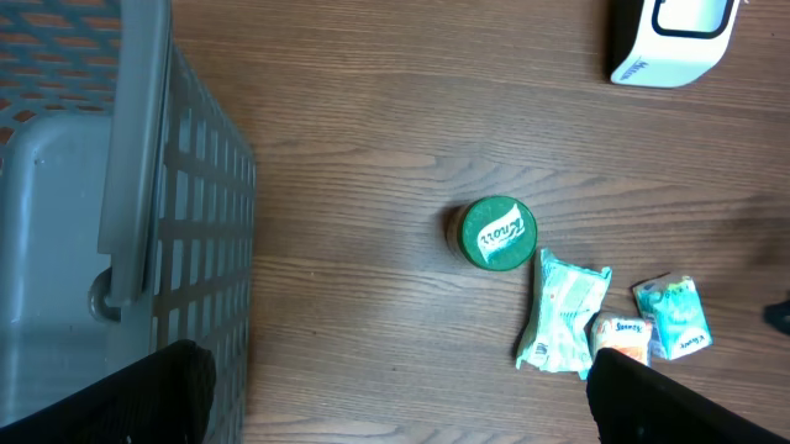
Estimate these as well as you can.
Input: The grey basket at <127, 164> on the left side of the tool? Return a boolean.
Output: true
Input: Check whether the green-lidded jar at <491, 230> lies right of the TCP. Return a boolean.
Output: true
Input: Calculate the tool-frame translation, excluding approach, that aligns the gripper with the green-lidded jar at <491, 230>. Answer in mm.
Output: right: 80 mm and down: 81 mm
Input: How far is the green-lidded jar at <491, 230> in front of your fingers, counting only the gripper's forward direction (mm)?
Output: roughly 228 mm
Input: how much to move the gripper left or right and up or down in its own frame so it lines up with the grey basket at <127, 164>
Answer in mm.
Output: left: 99 mm and up: 27 mm
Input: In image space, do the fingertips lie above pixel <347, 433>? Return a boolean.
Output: true
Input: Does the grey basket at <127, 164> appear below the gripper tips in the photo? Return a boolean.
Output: false
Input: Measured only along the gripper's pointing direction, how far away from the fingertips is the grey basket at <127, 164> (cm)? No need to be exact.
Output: roughly 7 cm
